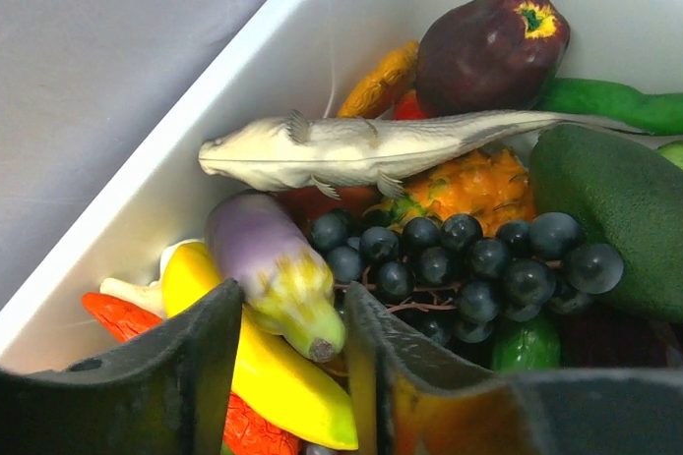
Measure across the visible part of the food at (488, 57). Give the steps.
Actual size: about 7.4 cm
Edge pixels: (417, 57), (562, 57)
Size in the image = 562 - 417 = 145 px
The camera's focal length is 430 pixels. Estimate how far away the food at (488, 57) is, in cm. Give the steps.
Depth = focal length * actual size / size in the image = 430 * 7.4 / 145 = 21.9 cm
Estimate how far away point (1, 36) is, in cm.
16.0
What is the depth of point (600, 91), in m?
0.225
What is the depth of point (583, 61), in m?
0.228
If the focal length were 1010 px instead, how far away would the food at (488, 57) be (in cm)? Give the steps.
Depth = focal length * actual size / size in the image = 1010 * 7.4 / 145 = 51.5 cm
